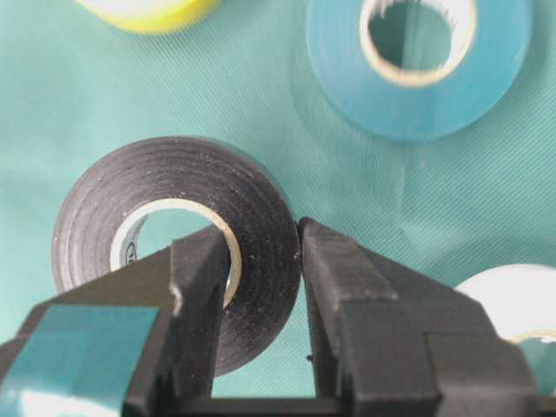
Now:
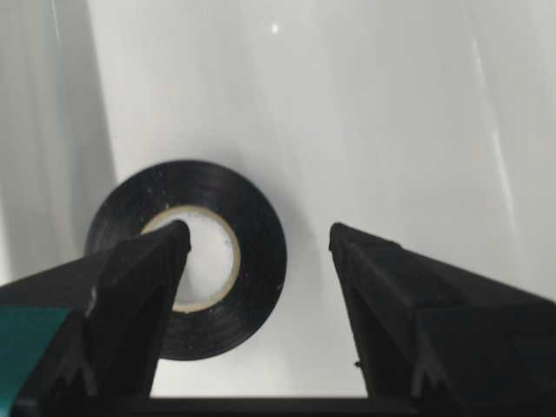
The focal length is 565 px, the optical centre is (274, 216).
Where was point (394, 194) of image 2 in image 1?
out of view
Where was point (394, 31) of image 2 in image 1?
out of view
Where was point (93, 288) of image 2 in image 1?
on the gripper
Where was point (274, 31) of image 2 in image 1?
out of view
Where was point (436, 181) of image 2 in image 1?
out of view
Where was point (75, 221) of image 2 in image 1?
out of view
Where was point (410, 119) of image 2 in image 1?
out of view
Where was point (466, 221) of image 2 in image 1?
out of view
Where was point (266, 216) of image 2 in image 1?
out of view
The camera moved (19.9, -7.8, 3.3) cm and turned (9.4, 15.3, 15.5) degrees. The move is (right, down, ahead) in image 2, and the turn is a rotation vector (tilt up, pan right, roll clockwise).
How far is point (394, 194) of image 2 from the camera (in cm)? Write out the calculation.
In image 1: out of view, so can't triangulate
Depth ≈ 23.2 cm
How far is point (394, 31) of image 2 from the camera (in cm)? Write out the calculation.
In image 1: out of view, so can't triangulate
Depth ≈ 24.1 cm
